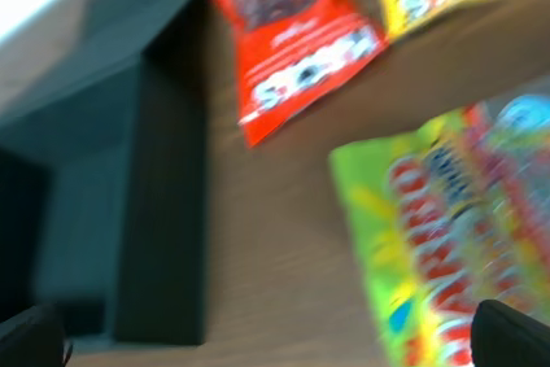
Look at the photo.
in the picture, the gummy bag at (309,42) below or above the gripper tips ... above
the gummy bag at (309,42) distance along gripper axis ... 21.8 cm
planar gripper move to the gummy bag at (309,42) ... right: 3.0 cm and up: 4.0 cm
